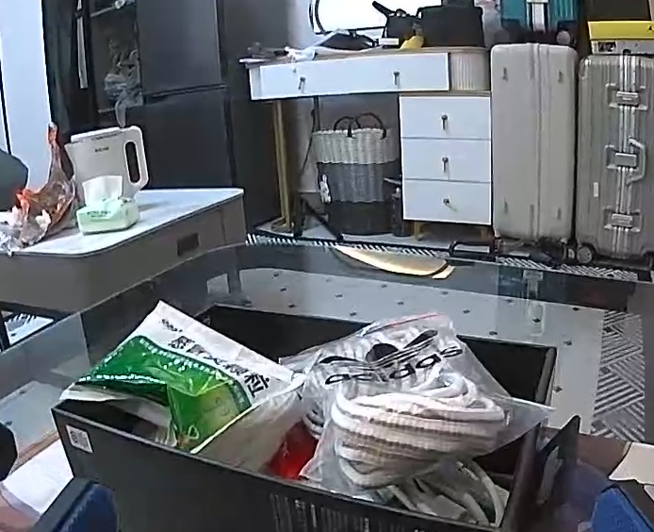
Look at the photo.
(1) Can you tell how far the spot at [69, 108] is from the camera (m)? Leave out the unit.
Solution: 2.911
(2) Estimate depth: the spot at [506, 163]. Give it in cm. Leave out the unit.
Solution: 195.5
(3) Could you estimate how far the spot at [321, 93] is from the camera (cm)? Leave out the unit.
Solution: 220.2
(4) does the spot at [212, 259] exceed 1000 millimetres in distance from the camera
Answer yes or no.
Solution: No
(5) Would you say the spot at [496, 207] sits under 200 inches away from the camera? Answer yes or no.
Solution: Yes
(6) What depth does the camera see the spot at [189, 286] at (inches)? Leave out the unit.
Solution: 23.4
